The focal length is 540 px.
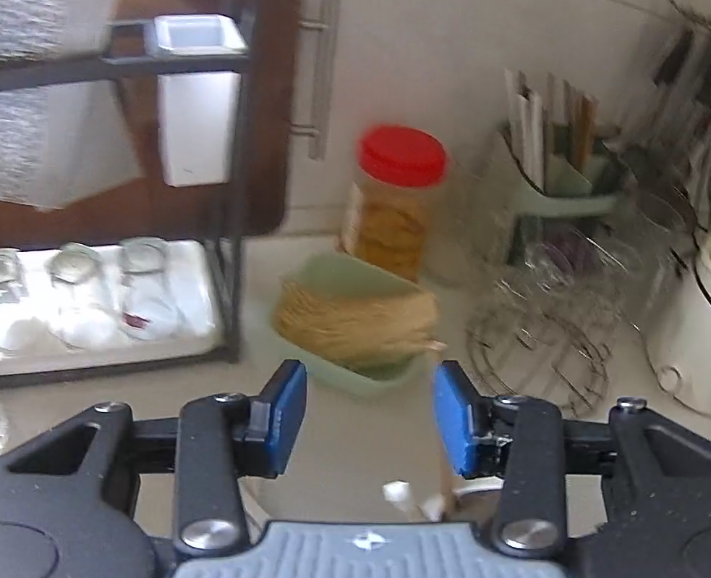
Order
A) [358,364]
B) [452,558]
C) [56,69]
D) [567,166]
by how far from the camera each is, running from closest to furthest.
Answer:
[452,558] < [56,69] < [358,364] < [567,166]

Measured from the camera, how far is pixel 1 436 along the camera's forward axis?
38.4 centimetres

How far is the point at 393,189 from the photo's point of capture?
20.72 inches

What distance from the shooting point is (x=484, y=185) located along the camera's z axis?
59.7cm

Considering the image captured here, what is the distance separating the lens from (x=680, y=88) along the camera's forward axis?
588 mm

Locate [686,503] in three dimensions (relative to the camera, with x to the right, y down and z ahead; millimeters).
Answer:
(46, 31, 62)

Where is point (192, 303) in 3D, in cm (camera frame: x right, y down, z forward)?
(-16.4, 1.6, 53.0)

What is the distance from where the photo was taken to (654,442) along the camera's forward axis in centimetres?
8.7

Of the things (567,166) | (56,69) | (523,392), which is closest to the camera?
(56,69)

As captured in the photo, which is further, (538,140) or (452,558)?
(538,140)

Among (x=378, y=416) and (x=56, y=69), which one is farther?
(x=378, y=416)

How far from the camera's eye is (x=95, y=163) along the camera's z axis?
342 millimetres

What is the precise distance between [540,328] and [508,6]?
36.8 cm

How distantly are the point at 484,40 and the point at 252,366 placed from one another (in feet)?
1.366

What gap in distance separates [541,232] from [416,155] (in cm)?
17.7

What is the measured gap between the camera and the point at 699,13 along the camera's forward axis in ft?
1.910

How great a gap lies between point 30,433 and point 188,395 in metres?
0.153

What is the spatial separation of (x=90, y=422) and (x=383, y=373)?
40.1cm

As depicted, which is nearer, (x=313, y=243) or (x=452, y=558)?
(x=452, y=558)

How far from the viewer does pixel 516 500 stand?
0.229 ft

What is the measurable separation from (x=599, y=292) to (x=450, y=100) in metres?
0.271

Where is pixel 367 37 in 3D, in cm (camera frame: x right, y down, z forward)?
(1.0, -24.5, 49.1)

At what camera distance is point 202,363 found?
0.499 meters
